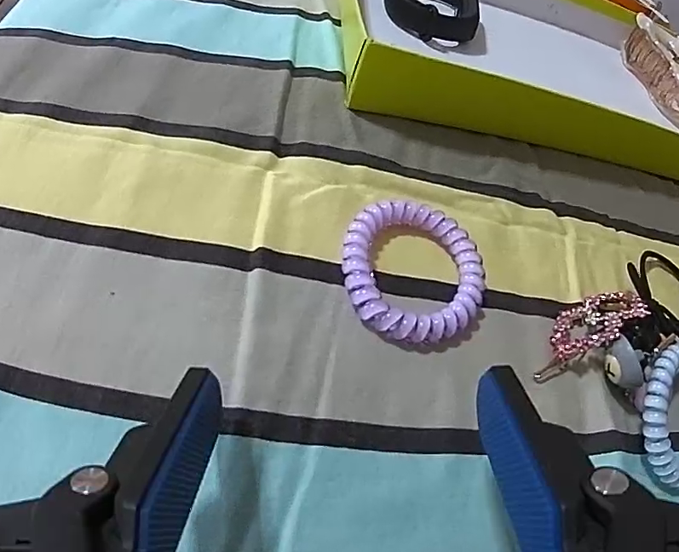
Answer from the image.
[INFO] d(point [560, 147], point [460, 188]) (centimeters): 7.0
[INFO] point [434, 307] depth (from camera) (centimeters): 17.0
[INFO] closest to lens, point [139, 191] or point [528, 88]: point [139, 191]
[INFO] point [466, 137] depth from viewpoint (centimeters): 22.3
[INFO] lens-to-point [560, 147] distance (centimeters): 23.2
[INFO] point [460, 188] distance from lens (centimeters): 20.3
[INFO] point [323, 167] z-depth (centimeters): 19.0
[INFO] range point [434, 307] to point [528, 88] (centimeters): 10.4
